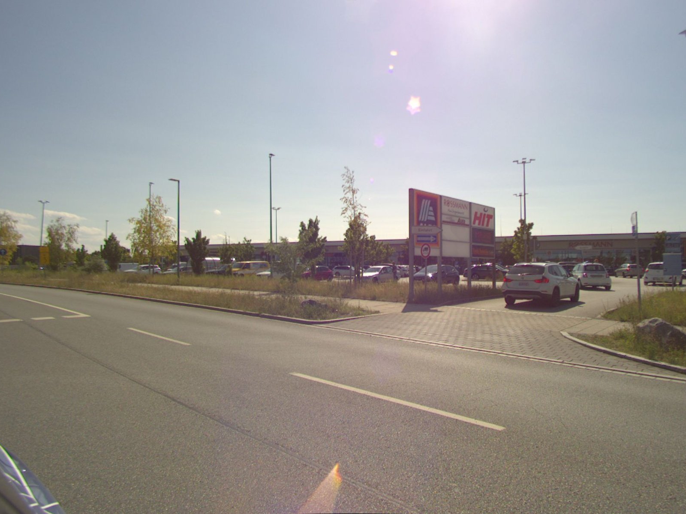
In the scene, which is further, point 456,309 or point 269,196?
point 269,196

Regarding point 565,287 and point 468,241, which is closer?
point 565,287

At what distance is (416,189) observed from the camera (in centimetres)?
1809

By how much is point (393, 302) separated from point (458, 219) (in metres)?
6.41

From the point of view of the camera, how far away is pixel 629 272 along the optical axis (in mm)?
44186

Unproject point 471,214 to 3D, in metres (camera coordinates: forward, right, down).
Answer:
(21.59, 6.54, -2.12)

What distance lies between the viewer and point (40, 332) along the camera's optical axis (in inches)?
368

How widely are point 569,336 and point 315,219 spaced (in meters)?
25.0

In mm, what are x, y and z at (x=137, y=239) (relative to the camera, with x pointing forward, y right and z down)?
(35715, -16891, -1389)

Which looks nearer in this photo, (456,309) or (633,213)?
(633,213)

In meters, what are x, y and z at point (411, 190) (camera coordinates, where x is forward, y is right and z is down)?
(17.90, 2.90, -2.70)

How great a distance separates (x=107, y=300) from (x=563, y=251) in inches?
2801

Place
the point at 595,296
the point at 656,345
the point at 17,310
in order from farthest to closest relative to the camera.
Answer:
the point at 595,296 > the point at 17,310 > the point at 656,345

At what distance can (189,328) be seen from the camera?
34.6 ft

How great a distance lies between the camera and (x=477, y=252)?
72.0 ft

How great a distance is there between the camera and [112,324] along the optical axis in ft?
35.2

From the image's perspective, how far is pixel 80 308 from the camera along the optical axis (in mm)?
15222

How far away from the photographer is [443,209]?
1973 centimetres

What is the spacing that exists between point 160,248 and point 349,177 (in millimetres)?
21339

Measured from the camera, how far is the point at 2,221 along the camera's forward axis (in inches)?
2195

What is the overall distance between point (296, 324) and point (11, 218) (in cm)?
6153

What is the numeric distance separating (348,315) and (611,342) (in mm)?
6779

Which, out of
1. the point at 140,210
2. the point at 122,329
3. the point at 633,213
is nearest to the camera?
the point at 122,329
